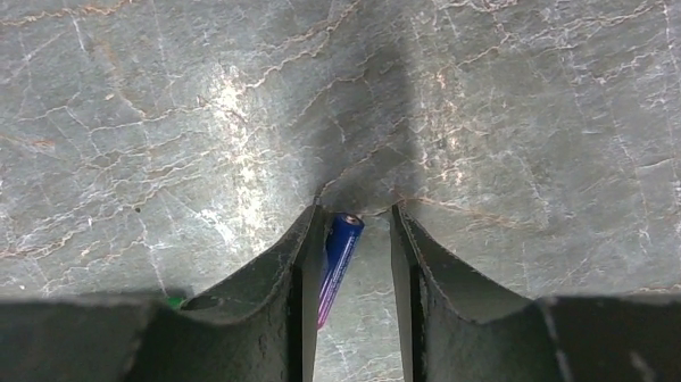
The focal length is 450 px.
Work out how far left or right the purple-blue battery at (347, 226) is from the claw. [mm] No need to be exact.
Left: 3 mm

